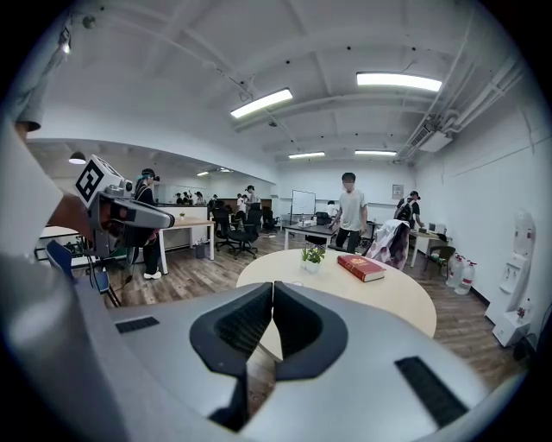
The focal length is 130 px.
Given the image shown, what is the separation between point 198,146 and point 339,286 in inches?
153.45

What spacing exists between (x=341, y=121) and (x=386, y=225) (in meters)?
3.32

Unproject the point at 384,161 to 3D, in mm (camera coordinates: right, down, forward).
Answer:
(4171, -2223, 3944)

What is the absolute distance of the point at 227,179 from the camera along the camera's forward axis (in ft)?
19.25

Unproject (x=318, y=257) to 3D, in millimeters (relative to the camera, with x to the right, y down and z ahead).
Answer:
(234, 215, 684)

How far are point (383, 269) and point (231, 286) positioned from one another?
1.72 m

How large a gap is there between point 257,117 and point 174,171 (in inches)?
158.90

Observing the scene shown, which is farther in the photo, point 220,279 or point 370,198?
point 370,198

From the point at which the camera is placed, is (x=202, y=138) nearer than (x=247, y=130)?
Yes

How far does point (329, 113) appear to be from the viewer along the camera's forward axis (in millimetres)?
2700

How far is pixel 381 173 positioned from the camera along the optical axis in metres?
4.05

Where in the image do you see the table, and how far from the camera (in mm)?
[387,297], 428 mm

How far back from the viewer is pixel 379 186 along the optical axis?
4152mm

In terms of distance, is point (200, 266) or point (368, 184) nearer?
point (200, 266)

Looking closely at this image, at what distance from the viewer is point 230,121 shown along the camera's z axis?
3.30 m

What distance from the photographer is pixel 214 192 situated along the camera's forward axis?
573.0 centimetres

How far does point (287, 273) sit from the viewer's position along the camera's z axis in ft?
2.27

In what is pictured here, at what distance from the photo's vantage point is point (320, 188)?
528.1cm
